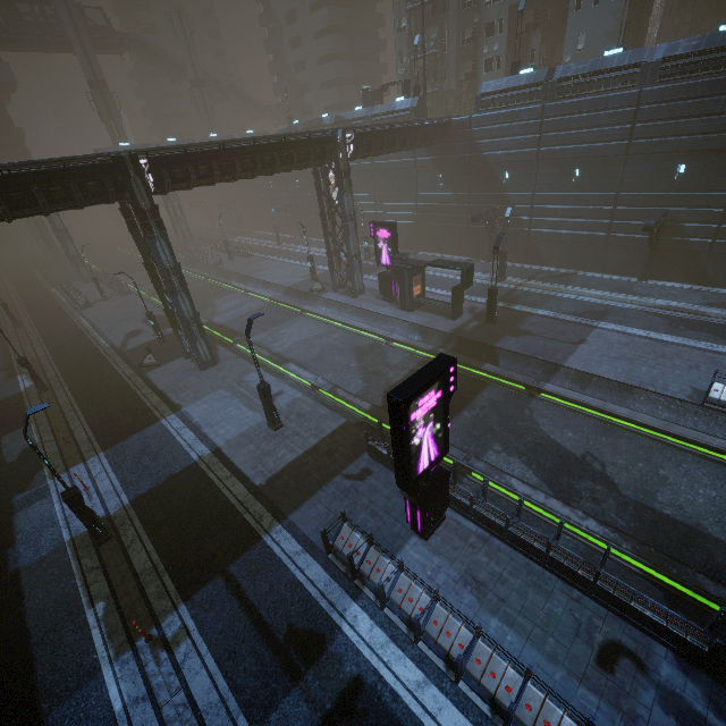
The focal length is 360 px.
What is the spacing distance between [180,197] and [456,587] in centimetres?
9115

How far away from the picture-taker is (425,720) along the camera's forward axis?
8.21 metres

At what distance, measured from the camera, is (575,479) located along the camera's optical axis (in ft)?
47.2

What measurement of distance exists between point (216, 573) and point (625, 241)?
32.6 metres

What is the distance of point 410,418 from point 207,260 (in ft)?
150

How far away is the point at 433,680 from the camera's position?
8.80 m

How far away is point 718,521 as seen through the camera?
1233cm

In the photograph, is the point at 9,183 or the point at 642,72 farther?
the point at 642,72

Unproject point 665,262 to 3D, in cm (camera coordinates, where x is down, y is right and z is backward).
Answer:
(-717, 2160, -2594)

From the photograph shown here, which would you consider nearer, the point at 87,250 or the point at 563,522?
the point at 563,522

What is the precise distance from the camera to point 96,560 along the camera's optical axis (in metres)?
12.6

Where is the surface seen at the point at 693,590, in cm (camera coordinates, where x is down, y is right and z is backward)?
(635, 923, -1013)

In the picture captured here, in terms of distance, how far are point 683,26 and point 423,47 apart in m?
39.1

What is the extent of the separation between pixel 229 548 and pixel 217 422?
24.4 feet

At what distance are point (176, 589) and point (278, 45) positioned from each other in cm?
7676

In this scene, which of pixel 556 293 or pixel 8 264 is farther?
pixel 8 264

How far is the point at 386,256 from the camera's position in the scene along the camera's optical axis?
2742 centimetres

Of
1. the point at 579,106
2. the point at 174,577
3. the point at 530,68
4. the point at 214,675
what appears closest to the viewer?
the point at 214,675

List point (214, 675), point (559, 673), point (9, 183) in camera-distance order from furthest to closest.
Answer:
point (9, 183) > point (214, 675) > point (559, 673)

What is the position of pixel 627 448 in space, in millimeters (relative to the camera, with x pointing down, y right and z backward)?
(3626, 11213, -15367)

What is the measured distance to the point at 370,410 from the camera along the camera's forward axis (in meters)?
18.4

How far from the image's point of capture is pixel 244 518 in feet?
43.8

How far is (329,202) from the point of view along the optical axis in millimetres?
27906
